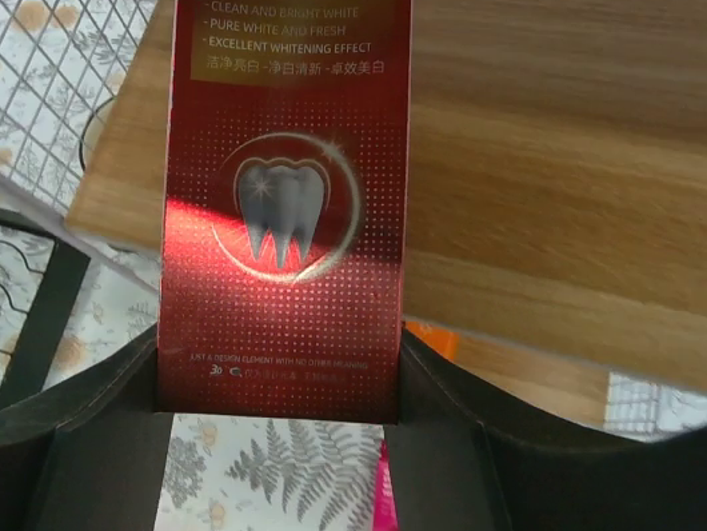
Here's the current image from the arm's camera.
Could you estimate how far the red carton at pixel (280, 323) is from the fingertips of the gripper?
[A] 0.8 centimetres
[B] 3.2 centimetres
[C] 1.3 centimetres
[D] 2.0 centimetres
[B]
